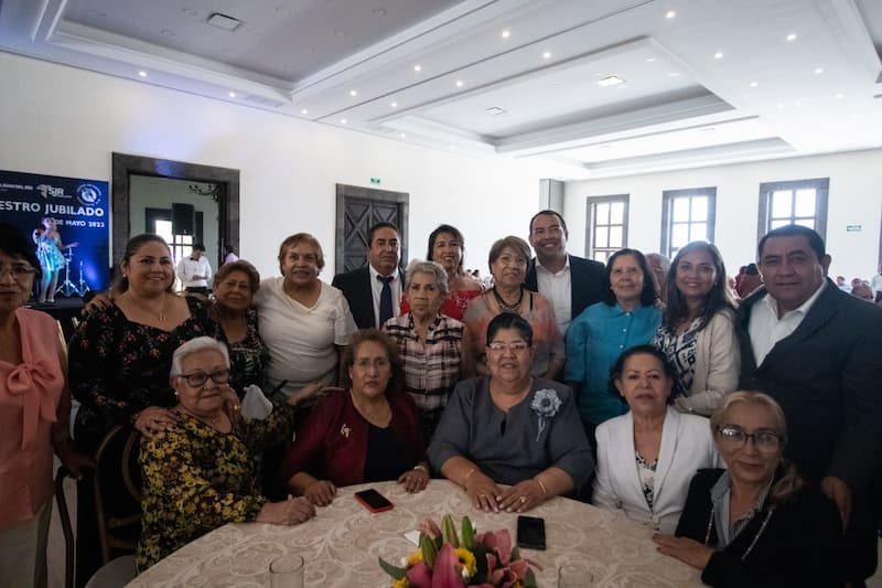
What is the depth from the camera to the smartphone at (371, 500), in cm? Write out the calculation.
Edges: (360, 490), (386, 511)
Physical span across the view ~ 11.2 cm
Apparent span = sqrt((386 - 360)**2 + (511 - 490)**2) = 33 px
Focal length ~ 500 px
Distance = focal length * physical span / apparent span = 500 * 11.2 / 33 = 169.7 cm
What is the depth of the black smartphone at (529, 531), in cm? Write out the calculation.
Edges: (531, 516), (531, 549)
Physical span across the view ~ 9.9 cm
Apparent span = 549 - 516 = 33 px
Distance = focal length * physical span / apparent span = 500 * 9.9 / 33 = 150.0 cm
